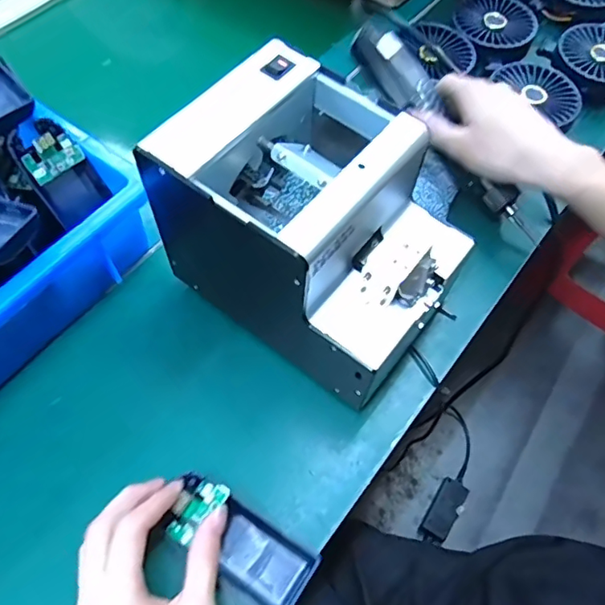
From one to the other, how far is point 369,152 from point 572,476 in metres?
1.056

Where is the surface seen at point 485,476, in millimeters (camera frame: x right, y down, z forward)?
(386, 365, 1093)

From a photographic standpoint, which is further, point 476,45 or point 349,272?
point 476,45

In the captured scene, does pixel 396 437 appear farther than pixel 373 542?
No

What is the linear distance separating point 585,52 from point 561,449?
85.3 centimetres

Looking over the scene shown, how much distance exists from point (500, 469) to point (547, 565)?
0.662 m

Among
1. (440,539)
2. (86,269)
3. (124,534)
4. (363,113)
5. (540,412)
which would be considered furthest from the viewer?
(540,412)

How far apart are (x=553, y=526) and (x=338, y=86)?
104.6 centimetres

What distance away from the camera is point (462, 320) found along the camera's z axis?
0.428m

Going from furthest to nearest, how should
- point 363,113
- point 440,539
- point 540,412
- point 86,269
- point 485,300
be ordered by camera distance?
point 540,412
point 440,539
point 485,300
point 86,269
point 363,113

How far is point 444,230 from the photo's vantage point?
14.22 inches

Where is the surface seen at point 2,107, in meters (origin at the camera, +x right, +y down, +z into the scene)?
(-0.208, -0.135, 0.390)

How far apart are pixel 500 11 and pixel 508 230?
0.266m

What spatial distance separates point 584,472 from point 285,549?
39.36 inches

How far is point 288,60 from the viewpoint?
1.128 ft

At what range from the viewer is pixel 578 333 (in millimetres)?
1140

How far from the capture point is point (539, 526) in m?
1.041

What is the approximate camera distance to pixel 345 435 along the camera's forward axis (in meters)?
0.379

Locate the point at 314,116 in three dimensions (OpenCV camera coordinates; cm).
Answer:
(0.9, -12.6, 37.2)

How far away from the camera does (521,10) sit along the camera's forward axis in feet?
1.887

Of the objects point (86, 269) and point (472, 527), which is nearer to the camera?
point (86, 269)

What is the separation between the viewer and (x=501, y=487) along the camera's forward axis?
1.078 meters

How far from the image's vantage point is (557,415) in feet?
3.736
